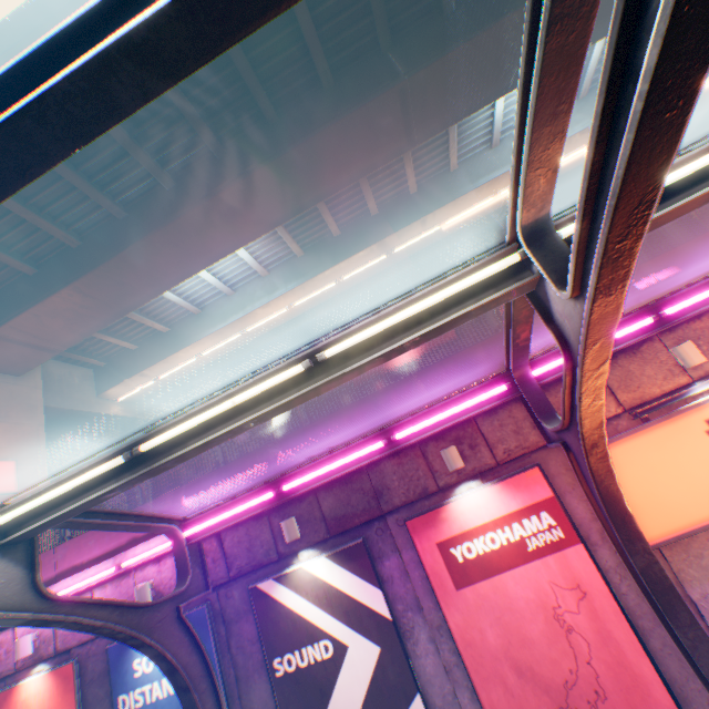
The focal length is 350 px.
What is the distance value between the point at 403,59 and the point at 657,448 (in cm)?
1047

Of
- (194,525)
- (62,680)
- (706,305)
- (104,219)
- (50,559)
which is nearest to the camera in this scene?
(706,305)

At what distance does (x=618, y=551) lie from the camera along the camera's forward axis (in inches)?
201

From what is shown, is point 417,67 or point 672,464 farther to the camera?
point 417,67

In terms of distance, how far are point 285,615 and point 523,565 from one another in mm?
4570

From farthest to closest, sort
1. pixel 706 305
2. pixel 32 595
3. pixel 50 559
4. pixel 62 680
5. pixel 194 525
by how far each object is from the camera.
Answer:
pixel 50 559
pixel 62 680
pixel 194 525
pixel 706 305
pixel 32 595

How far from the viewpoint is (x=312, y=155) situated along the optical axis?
9.80 m

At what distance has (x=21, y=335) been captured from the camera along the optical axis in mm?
11406

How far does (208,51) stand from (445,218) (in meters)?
14.7

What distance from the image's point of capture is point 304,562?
7082mm

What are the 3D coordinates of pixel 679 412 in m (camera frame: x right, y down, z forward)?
(5.42, 0.97, 5.91)

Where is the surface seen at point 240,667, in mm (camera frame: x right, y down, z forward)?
(-2248, 6197, 7020)

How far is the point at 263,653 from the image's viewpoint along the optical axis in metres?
6.97

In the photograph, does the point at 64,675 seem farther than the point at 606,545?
Yes

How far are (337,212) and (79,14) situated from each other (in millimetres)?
13689

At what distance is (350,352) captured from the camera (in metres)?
3.82

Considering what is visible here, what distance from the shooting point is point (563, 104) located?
226 centimetres

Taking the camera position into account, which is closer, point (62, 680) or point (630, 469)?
point (630, 469)

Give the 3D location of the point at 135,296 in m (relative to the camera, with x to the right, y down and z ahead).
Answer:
(-7.30, -1.94, 11.83)

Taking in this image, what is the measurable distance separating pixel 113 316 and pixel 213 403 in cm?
1078

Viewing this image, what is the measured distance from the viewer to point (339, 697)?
629cm

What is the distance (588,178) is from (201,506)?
908 cm

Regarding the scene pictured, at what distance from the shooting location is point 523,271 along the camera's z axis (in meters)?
3.54
